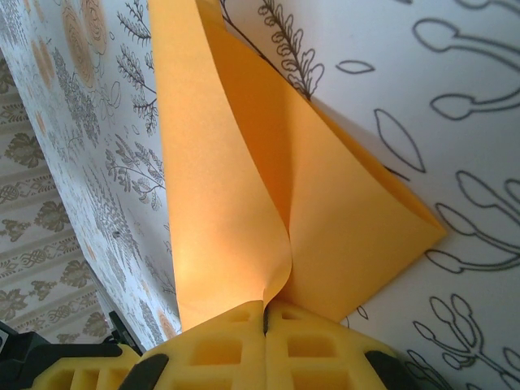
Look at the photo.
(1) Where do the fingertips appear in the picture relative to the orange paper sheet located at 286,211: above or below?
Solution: below
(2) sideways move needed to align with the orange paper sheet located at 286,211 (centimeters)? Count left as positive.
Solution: -0.4
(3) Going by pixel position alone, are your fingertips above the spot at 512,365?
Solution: yes
